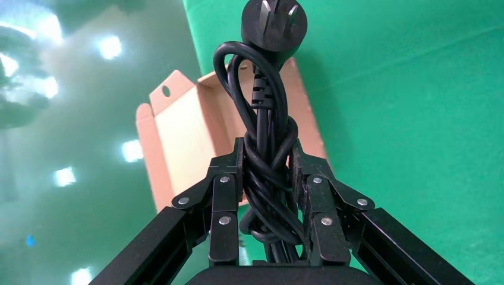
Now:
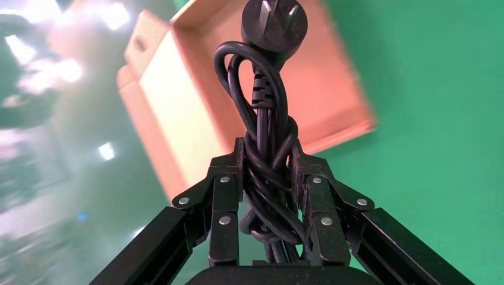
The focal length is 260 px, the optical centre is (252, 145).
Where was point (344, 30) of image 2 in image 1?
[315, 108]
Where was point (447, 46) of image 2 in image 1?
[379, 131]
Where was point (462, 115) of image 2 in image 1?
[388, 179]
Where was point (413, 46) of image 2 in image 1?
[359, 127]
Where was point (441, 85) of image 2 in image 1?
[376, 156]
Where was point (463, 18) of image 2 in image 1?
[389, 115]
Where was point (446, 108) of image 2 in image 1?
[378, 172]
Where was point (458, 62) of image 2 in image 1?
[386, 143]
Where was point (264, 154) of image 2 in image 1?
moved
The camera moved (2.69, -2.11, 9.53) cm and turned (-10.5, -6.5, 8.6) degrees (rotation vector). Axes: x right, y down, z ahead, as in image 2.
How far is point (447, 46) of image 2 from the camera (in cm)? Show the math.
Same point in image 1: (379, 131)
Lens distortion: small
Corrected for the turn = (379, 131) rotated by (10.5, 6.5, -8.6) degrees = (415, 56)
Disparity in x = 415 − 447 = -32 px
Pixels from centre = 415 − 252 = 163 px
Depth = (focal length × move right − pixels from centre × move ahead) / disparity = (260 × 2.69 − 163 × 9.53) / (-32) = (699.4 − 1553.39) / (-32) = -853.99 / (-32) = 26.7 cm
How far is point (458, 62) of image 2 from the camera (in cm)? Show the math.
Same point in image 1: (386, 143)
Lens distortion: small
Corrected for the turn = (386, 143) rotated by (10.5, 6.5, -8.6) degrees = (424, 68)
Disparity in x = 424 − 458 = -34 px
Pixels from centre = 424 − 252 = 172 px
Depth = (focal length × move right − pixels from centre × move ahead) / disparity = (260 × 2.69 − 172 × 9.53) / (-34) = (699.4 − 1639.16) / (-34) = -939.76 / (-34) = 27.6 cm
